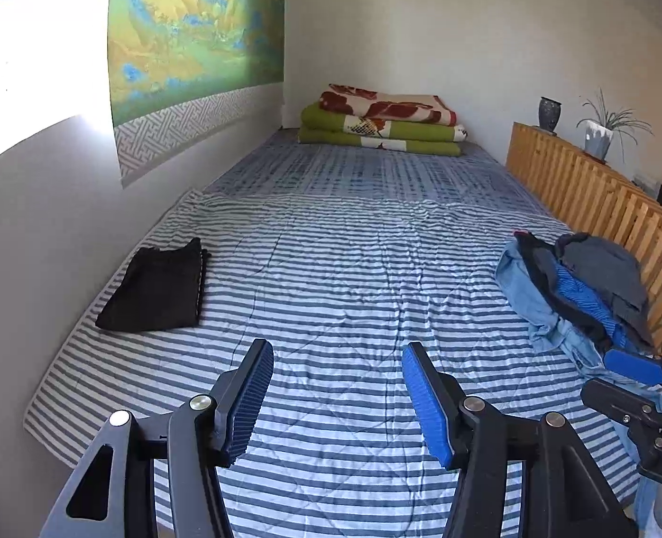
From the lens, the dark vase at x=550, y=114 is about 1.032 meters away.
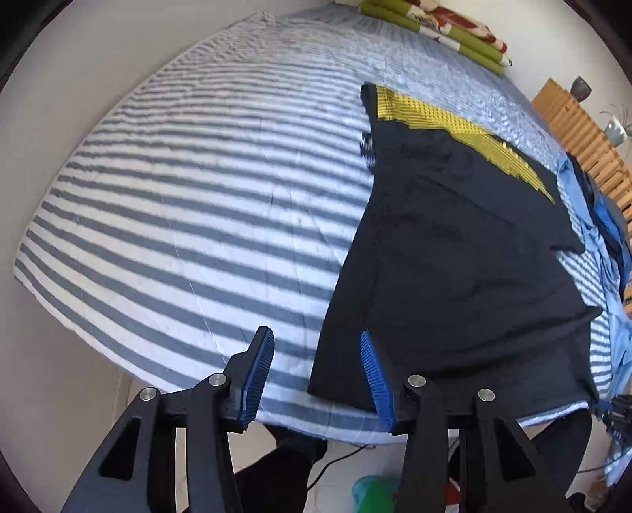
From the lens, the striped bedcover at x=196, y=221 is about 0.182 meters away.
